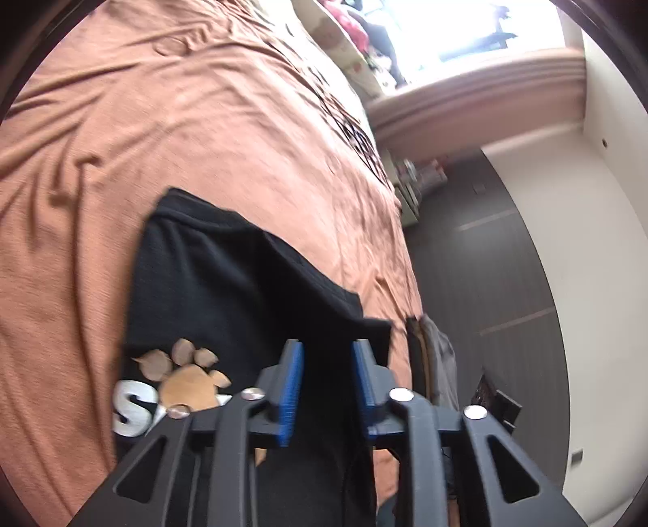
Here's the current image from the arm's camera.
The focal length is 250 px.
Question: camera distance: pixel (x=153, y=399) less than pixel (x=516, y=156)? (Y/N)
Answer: Y.

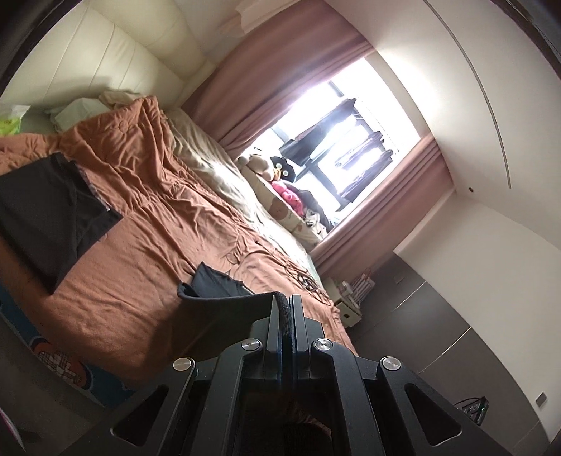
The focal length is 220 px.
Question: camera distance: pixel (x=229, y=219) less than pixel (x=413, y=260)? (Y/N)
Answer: Y.

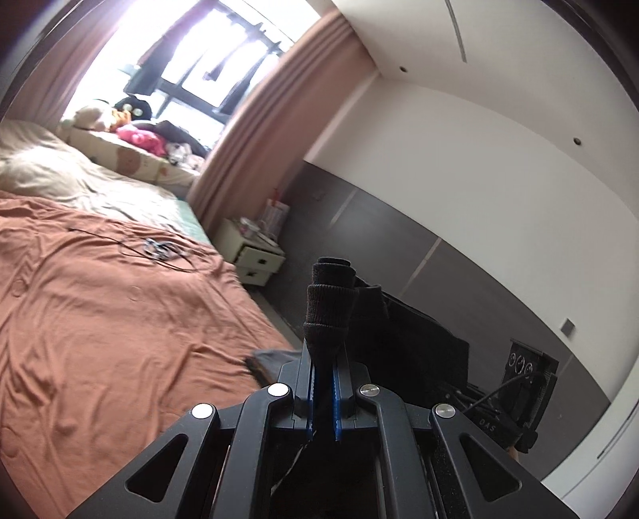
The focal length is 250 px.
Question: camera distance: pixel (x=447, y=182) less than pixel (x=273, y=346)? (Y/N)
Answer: N.

